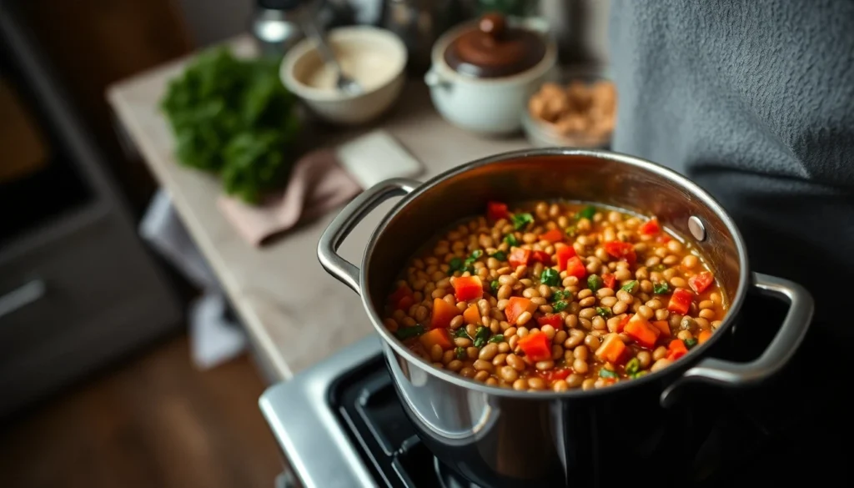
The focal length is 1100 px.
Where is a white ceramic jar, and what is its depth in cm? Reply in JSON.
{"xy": [489, 72], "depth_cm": 152.8}
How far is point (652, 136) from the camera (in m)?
1.28
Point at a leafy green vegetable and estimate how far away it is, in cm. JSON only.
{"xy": [234, 121], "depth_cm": 158.7}
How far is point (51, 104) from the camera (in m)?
2.00
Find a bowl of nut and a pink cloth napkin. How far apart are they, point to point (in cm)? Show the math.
Bowl of nut: pixel (572, 112), depth ≈ 153.5 cm
Pink cloth napkin: pixel (294, 199), depth ≈ 151.5 cm
Difference across the image ≈ 40.5 cm
Depth difference = 153.5 - 151.5 = 2.0 cm
Total distance = sqrt(difference across the image^2 + depth difference^2) = sqrt(40.5^2 + 2.0^2) = 40.5 cm
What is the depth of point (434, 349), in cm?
112.4
